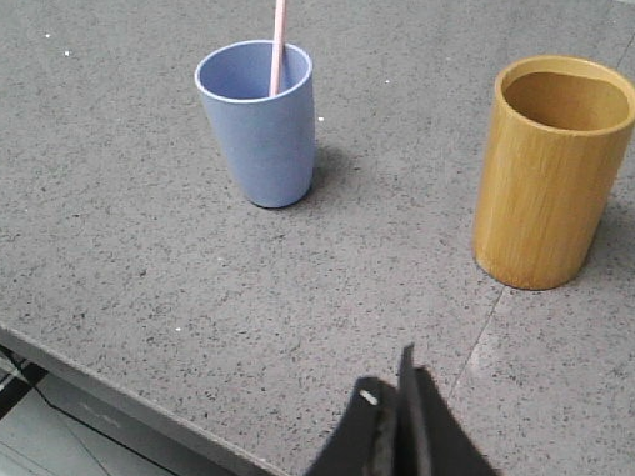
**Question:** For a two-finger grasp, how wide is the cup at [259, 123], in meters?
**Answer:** 0.071 meters

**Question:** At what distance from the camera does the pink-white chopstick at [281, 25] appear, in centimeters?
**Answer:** 43.3 centimeters

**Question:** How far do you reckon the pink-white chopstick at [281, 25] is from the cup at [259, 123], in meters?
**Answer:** 0.079 meters

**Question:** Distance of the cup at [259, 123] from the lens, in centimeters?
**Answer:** 40.5 centimeters

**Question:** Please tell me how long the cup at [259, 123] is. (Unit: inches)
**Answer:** 4.7 inches

